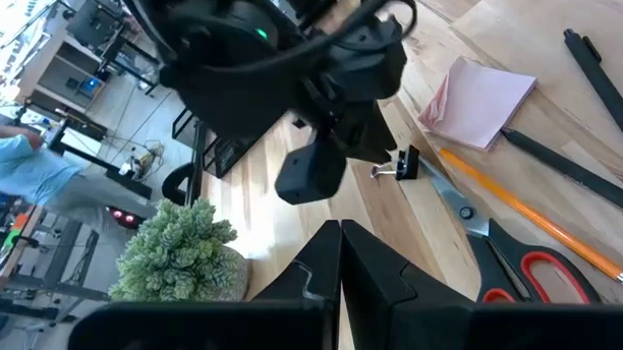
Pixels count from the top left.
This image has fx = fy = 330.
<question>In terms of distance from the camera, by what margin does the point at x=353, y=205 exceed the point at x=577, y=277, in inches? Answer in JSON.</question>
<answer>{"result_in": 6.4}</answer>
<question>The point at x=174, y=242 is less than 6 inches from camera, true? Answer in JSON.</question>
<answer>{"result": false}</answer>
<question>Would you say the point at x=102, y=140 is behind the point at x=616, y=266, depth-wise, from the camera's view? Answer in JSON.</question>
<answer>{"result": true}</answer>
